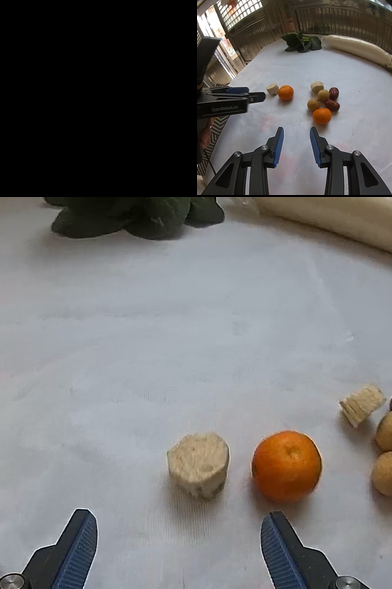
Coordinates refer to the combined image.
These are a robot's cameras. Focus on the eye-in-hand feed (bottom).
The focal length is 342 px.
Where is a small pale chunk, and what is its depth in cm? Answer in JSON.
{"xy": [362, 405], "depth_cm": 16.9}
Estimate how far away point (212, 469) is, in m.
0.144
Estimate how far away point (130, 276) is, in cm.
22.8
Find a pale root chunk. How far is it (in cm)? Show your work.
Location: (198, 465)
Opposite edges: (198, 433), (198, 498)
Span in the image = 498 - 433 = 65 px
Actual span: about 2.9 cm
Depth = focal length * actual span / span in the image = 342 * 2.9 / 65 = 15.3 cm
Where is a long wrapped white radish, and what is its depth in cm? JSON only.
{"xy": [342, 213], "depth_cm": 25.8}
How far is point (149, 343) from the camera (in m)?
0.200
